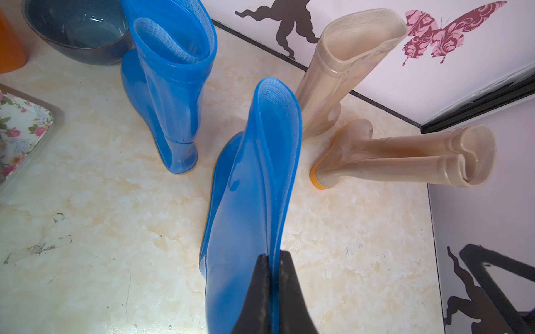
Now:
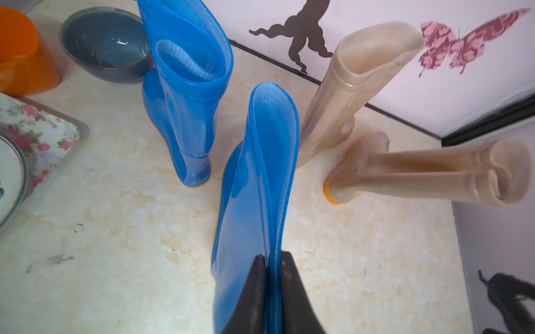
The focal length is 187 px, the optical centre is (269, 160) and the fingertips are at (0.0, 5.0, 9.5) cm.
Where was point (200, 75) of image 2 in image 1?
[183, 56]
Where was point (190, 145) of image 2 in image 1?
[175, 130]
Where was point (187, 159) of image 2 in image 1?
[172, 145]
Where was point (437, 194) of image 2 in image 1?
[414, 178]
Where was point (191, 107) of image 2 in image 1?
[174, 91]
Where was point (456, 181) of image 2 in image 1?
[429, 165]
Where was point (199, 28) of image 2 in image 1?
[180, 7]
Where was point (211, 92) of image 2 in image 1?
[195, 75]
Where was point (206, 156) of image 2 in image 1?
[192, 141]
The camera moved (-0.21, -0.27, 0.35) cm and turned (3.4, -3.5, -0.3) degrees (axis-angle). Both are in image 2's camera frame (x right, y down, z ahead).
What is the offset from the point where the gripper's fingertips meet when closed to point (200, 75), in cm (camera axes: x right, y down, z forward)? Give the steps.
Same point in image 1: (183, 56)
Lens distortion: small
Without the rotation = (183, 56) rotated by (-3.4, 3.5, 0.3) degrees = (199, 72)
Disparity in y = 72 - 75 = -3 px, too small to triangulate
Estimated depth ≈ 13.6 cm
Right of the camera ≈ -5.0 cm
Down from the camera ≈ -5.8 cm
Offset = (right, down, depth) - fingertips = (-5.0, -5.8, 13.6) - (0.0, 5.0, 9.5) = (-5.0, -10.8, 4.1) cm
Would closing now pinch that exact spot? no
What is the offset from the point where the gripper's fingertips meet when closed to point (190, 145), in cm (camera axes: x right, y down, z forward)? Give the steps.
Same point in image 1: (175, 130)
Lens distortion: small
Without the rotation = (175, 130) rotated by (-3.4, 3.5, 0.3) degrees = (190, 142)
Disparity in y = 142 - 145 = -3 px, too small to triangulate
Estimated depth ≈ 19.9 cm
Right of the camera = (x - centre x) × depth / focal length = (190 - 269) × 19.9 / 187 = -8.4 cm
Down from the camera = (y - centre y) × depth / focal length = (145 - 160) × 19.9 / 187 = -1.6 cm
Offset = (right, down, depth) - fingertips = (-8.4, -1.6, 19.9) - (0.0, 5.0, 9.5) = (-8.4, -6.6, 10.4) cm
Would closing now pinch that exact spot? no
